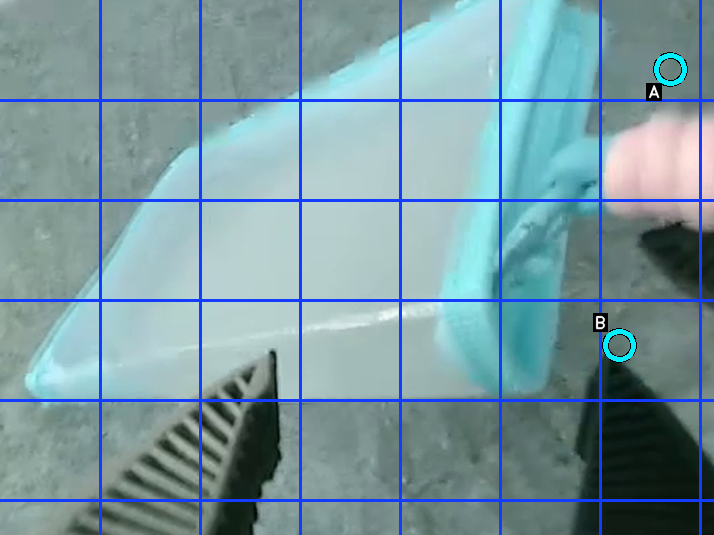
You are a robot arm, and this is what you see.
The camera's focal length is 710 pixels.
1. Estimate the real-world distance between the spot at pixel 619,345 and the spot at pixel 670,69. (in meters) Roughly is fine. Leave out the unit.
0.11
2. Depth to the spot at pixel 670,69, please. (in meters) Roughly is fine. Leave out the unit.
0.27
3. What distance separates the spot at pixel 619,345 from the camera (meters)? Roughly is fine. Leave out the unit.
0.24
